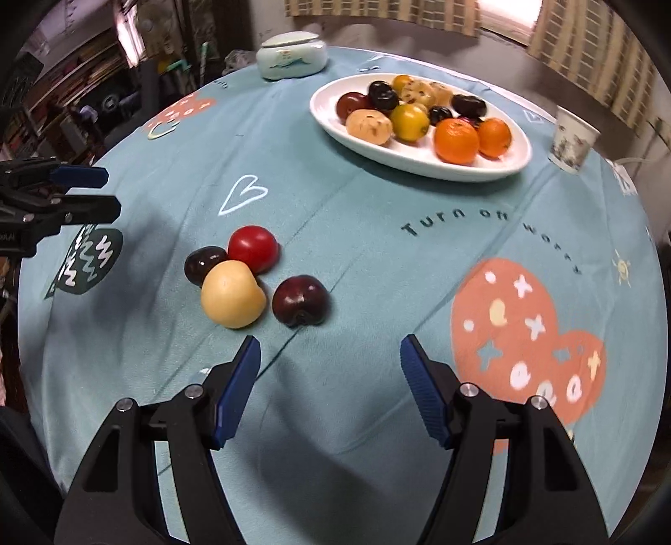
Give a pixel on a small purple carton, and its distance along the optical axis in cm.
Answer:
I can't tell, because I don't see any small purple carton.
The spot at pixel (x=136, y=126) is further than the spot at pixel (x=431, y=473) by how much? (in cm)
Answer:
Approximately 116.0cm.
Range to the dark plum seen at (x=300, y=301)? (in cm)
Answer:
Roughly 13.5cm.
